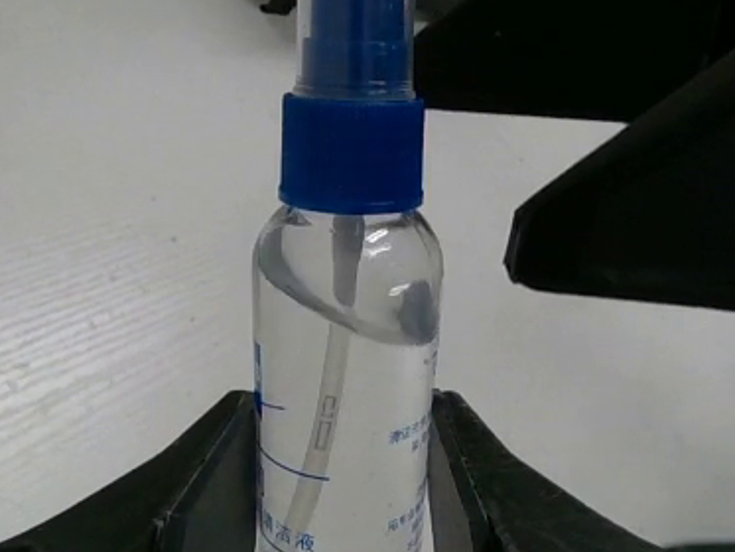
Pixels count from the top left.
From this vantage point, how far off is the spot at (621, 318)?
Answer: That's 54.1 cm.
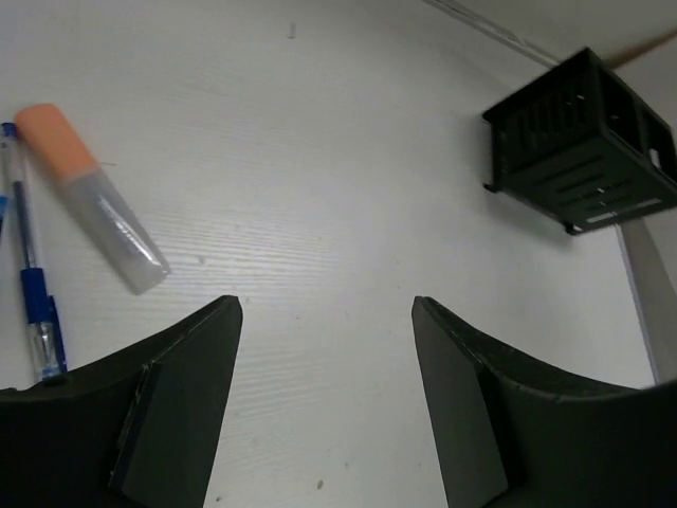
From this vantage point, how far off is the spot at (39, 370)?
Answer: That's 20.9 cm.
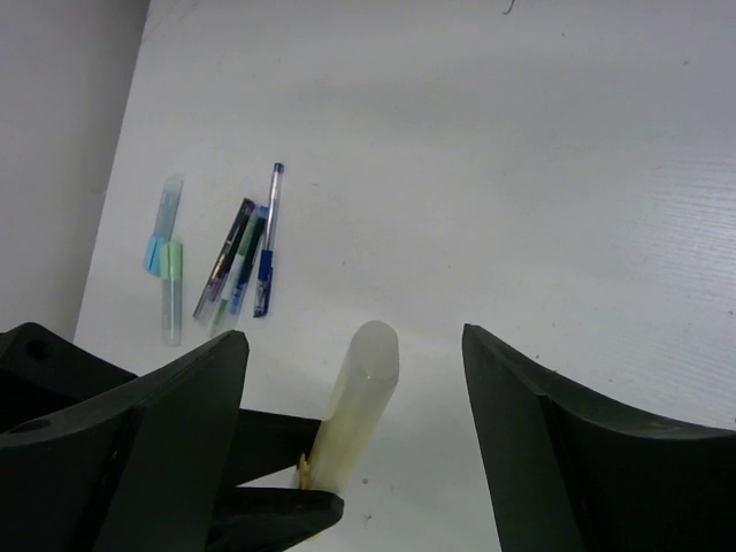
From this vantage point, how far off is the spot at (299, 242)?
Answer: That's 41.2 cm.
